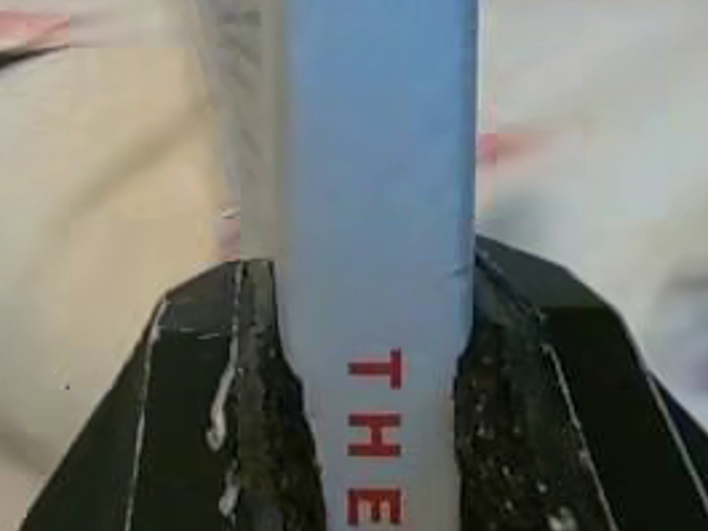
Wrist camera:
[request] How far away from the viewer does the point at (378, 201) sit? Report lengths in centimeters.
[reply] Somewhere near 7.3 centimeters.
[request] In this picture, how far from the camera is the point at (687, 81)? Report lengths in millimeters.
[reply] About 328 millimeters.
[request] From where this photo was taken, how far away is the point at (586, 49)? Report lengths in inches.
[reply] 13.7 inches.
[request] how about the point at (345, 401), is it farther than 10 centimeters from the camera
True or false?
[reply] False
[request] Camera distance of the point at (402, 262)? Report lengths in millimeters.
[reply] It's about 74 millimeters away.
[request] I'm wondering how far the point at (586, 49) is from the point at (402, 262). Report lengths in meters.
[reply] They're about 0.292 meters apart.
